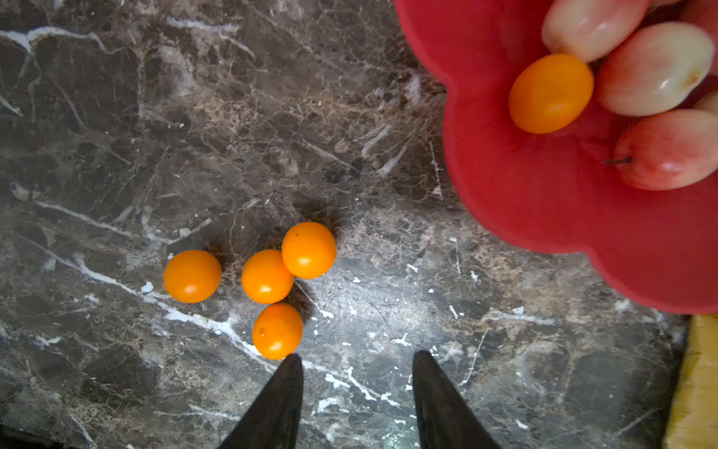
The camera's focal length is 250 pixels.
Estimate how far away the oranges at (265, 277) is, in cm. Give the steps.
Actual span ≈ 3.2 cm
Edges: (253, 255), (279, 301)
Span in pixels = √((279 − 253)² + (301 − 255)²) = 53 px
Distance from the camera = focal length × actual span ÷ span in pixels = 250 × 3.2 ÷ 53 = 15.1 cm
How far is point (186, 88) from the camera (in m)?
0.166
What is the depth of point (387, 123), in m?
0.156
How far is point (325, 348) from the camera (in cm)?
19.2
